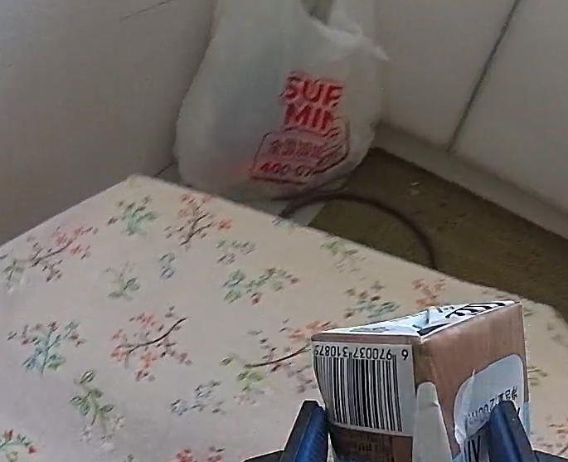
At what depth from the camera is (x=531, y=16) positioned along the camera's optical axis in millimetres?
653

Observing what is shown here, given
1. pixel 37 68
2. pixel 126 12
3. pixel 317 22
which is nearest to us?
pixel 37 68

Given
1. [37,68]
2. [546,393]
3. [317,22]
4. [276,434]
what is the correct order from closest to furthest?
[276,434] → [546,393] → [37,68] → [317,22]

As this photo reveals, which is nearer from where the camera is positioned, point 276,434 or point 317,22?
point 276,434

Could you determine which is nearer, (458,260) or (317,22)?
(317,22)

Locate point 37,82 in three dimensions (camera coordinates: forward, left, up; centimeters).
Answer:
(51.9, 28.7, 17.0)

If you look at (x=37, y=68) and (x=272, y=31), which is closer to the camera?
(x=37, y=68)

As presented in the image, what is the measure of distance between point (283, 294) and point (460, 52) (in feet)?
1.873

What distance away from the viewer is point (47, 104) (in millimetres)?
550

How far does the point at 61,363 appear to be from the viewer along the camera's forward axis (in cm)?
30.8

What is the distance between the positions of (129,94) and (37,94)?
0.167 metres

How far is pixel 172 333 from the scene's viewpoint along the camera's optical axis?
0.337 m

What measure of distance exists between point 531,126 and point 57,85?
0.698 meters

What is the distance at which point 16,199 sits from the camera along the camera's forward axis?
568 millimetres

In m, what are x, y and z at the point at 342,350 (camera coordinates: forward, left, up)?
(0.106, -0.012, -0.025)

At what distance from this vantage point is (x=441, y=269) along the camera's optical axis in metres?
0.777

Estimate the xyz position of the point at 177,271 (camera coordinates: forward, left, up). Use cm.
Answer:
(37.5, 8.0, -2.8)

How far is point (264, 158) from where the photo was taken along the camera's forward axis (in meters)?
0.760

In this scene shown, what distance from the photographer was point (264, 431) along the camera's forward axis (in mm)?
292

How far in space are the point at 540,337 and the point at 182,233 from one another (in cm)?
30.1

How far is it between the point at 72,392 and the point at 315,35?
1.750 feet

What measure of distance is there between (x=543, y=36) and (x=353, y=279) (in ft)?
1.771

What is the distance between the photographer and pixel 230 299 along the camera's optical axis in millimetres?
361
